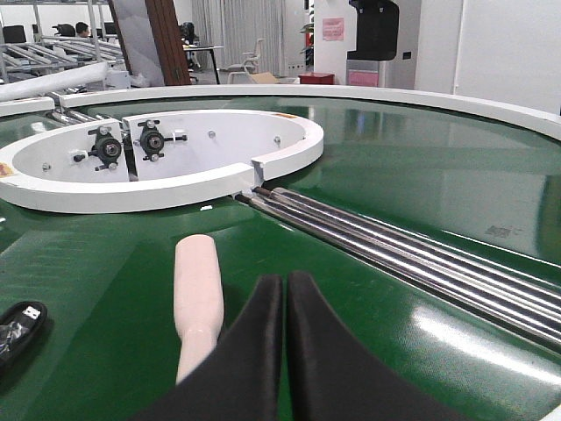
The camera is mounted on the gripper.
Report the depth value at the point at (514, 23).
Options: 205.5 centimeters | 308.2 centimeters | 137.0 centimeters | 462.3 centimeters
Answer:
308.2 centimeters
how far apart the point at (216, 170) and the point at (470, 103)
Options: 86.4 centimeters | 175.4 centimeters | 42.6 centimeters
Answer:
86.4 centimeters
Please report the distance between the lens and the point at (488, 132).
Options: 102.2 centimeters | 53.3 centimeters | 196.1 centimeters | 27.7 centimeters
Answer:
102.2 centimeters
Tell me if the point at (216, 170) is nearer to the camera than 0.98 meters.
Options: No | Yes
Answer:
Yes
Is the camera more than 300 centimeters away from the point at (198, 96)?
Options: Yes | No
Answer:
No
